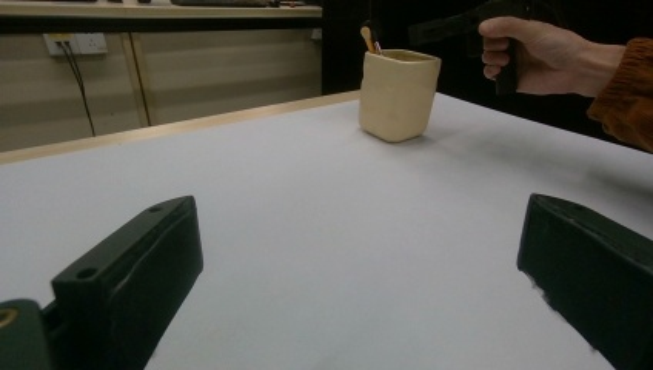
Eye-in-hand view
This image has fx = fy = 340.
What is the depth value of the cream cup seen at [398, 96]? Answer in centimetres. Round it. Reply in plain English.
The camera is separated from the cream cup seen at [398, 96] by 43 centimeters.
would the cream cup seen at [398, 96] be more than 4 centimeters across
yep
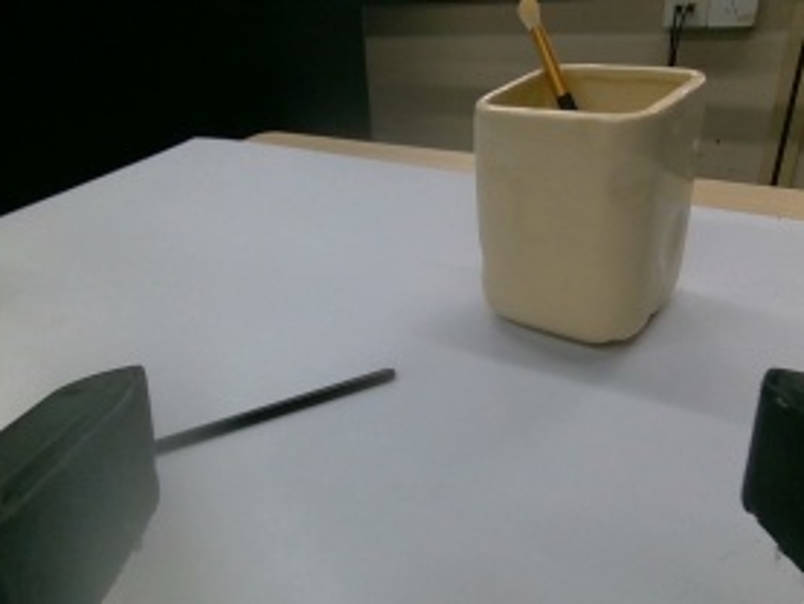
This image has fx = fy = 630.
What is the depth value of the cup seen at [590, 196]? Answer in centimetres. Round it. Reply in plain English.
The camera is separated from the cup seen at [590, 196] by 26 centimeters.
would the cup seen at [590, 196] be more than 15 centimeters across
nope
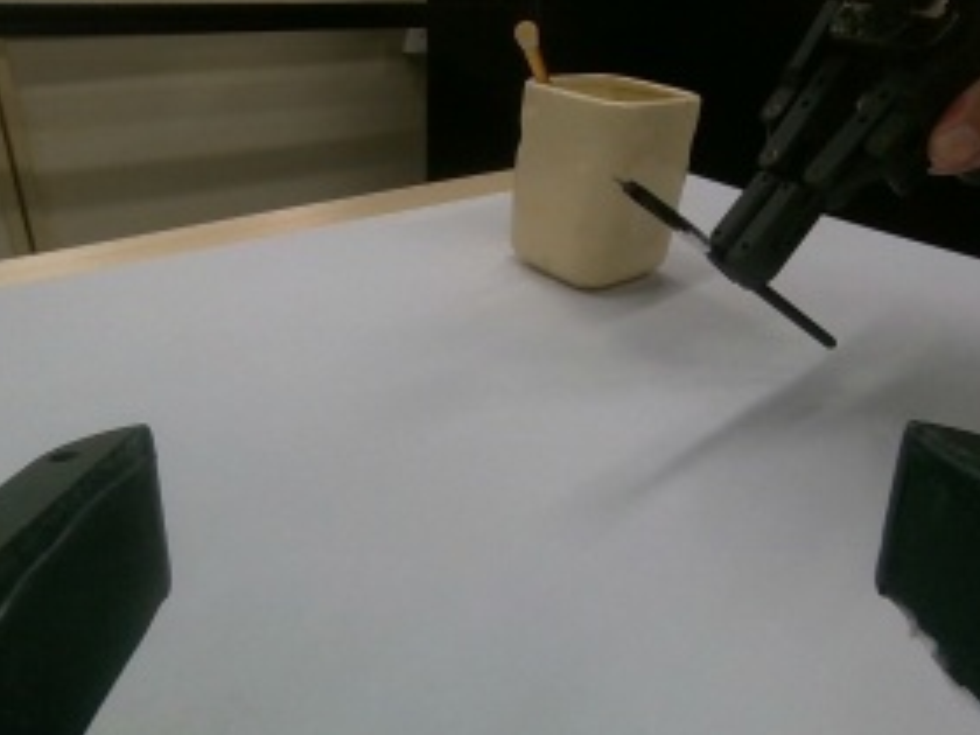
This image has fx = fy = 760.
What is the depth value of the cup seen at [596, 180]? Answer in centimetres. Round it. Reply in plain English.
The camera is separated from the cup seen at [596, 180] by 42 centimeters.
